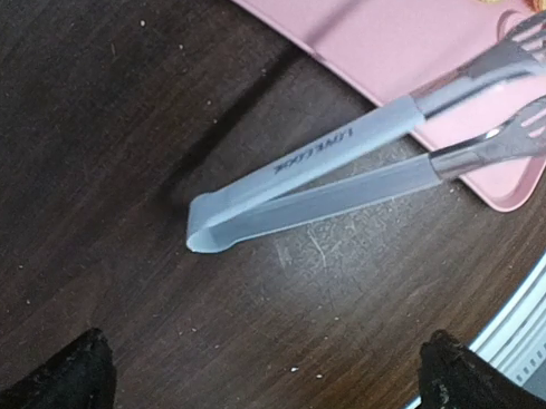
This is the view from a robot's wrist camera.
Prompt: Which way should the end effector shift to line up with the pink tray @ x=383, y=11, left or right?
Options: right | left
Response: right

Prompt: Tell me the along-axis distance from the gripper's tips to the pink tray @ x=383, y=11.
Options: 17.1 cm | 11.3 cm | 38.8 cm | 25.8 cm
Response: 17.1 cm

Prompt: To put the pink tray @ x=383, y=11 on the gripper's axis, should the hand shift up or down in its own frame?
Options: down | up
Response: up

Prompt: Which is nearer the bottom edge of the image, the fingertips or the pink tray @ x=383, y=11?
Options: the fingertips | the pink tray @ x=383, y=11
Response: the fingertips

